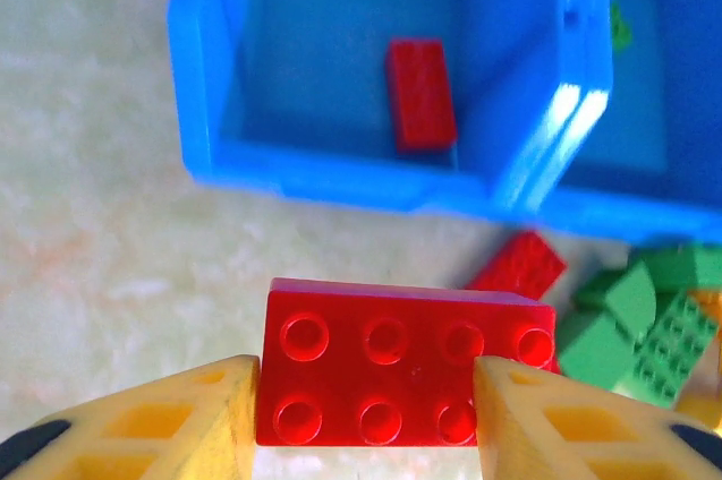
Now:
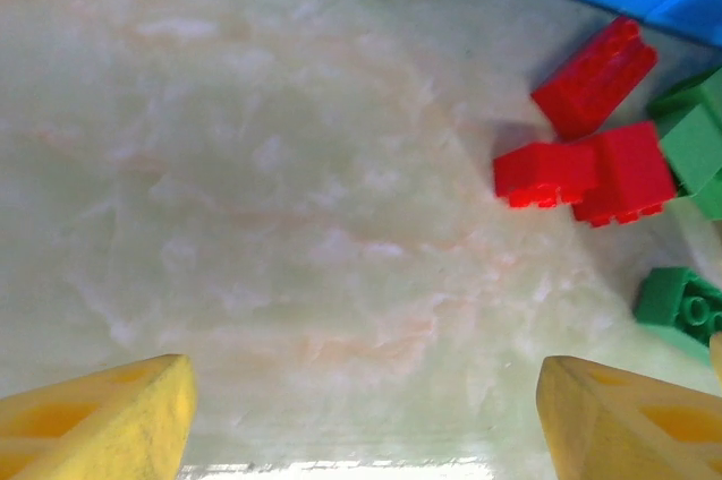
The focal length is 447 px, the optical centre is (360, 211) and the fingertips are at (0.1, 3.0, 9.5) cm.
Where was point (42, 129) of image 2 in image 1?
[33, 389]
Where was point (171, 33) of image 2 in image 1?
[133, 294]
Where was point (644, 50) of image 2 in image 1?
[550, 261]
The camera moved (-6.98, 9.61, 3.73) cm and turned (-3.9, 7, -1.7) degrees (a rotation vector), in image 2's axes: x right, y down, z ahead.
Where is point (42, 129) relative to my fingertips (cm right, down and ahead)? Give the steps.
Same point in image 1: (33, 389)
Lens distortion: small
With the camera's turn undone = (33, 389) rotated by (3.9, -7, 1.7) degrees = (-55, 360)
Shift in y = 360 - 129 = 231 px
Pixels from centre = 360 - 211 = 149 px
Depth = (focal length * move down - pixels from centre * move ahead) / shift = (447 * 9.61 - 149 * 3.73) / 231 = (4295.67 - 555.77) / 231 = 3739.9 / 231 = 16.2 cm
Right of the camera ≈ -11.7 cm
Down from the camera ≈ -3.0 cm
From the fingertips = (right, down, depth) - fingertips = (-11.7, -3.0, 16.2) - (0.1, 3.0, 9.5) = (-11.8, -6.0, 6.7) cm
Between the fingers? no
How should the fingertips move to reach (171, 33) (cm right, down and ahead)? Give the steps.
Same point in image 1: (133, 294)
Lens distortion: small
With the camera's turn undone = (133, 294) rotated by (3.9, -7, 1.7) degrees = (60, 260)
Shift in y = 260 - 33 = 227 px
Pixels from centre = 260 - 211 = 49 px
Depth = (focal length * move down - pixels from centre * move ahead) / shift = (447 * 9.61 - 49 * 3.73) / 227 = (4295.67 - 182.77) / 227 = 4112.9 / 227 = 18.1 cm
Right of the camera = (x - centre x) * depth / focal length = (171 - 360) * 18.1 / 447 = -7.7 cm
Down from the camera = (y - centre y) * depth / focal length = (33 - 211) * 18.1 / 447 = -7.2 cm
From the fingertips = (right, down, depth) - fingertips = (-7.7, -7.2, 18.1) - (0.1, 3.0, 9.5) = (-7.8, -10.2, 8.6) cm
Between the fingers? no
